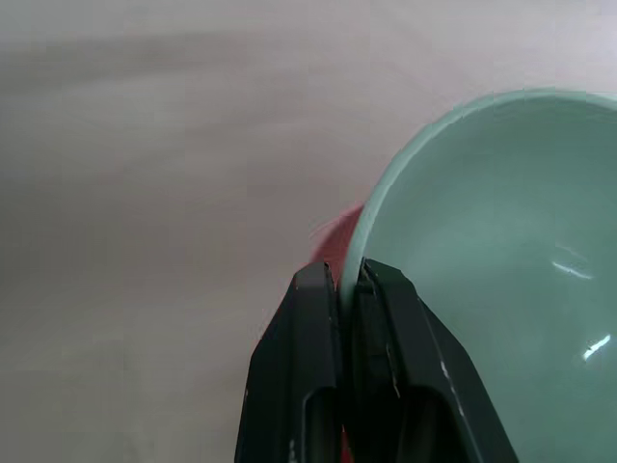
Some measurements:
(1) Please tell me the depth of the surface at [481, 246] as seen from the camera. Use cm. Leave out the unit.
Solution: 12.5
(2) is the surface at [453, 337] closer than 20 centimeters to the camera
Solution: yes
(3) How far is the surface at [117, 444] located from the surface at [453, 337], in cm? Leave out the unit.
Solution: 13.3
(4) Camera distance of the surface at [117, 444], in cm? Leave out the unit.
Solution: 13.8
(5) Is the surface at [357, 345] or the surface at [120, 376] the nearer one?
Solution: surface at [357, 345]
(6) I'm checking: the surface at [564, 122] further than 6 centimeters from the camera?
Solution: yes
(7) How far is it from the surface at [120, 376] over to the surface at [481, 246], in cm? Leave out the unit.
Solution: 14.4
(8) How far is the surface at [357, 345] away from the surface at [267, 367], in cm? Leave out the unit.
Solution: 1.8
